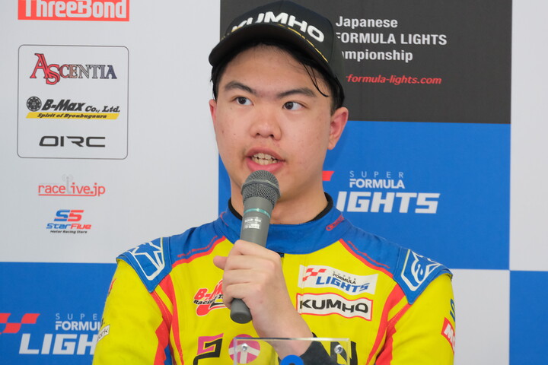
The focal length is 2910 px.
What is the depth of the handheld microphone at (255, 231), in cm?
382.0
